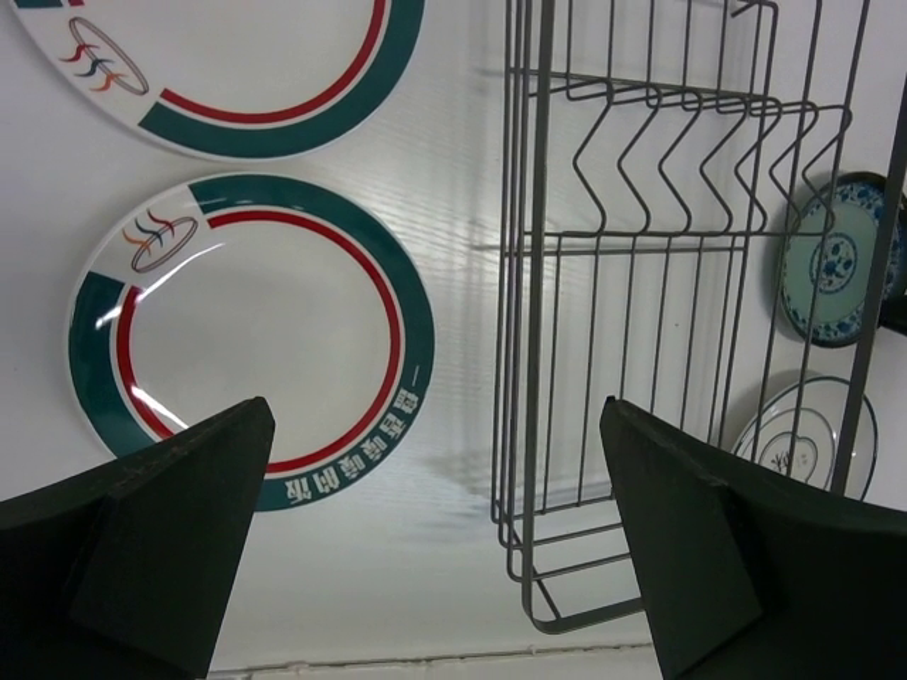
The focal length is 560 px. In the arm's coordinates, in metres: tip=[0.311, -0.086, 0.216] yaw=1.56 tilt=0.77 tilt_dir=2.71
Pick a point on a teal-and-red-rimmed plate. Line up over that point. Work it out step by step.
Teal-and-red-rimmed plate: at (241, 286)
Where the gripper would land: (321, 314)
Offset right in the picture ≈ -0.045 m
Offset up in the picture ≈ 0.019 m
Picture right, in the arm's axes = (cos(yaw), sin(yaw)) = (cos(1.56), sin(1.56)) = (0.011, 1.000)
Picture up, in the arm's axes = (-sin(yaw), cos(yaw)) = (-1.000, 0.011)
Move = offset right · picture right + offset up · picture up = -0.045 · (0.011, 1.000) + 0.019 · (-1.000, 0.011) = (-0.019, -0.045) m
New position = tip + move = (0.311, -0.086) + (-0.019, -0.045) = (0.292, -0.131) m
Distance to move = √((-0.019)² + (-0.045)²) = 0.049 m
Already lined up (within 0.02 m)? 0.049 ≥ 0.02, so no
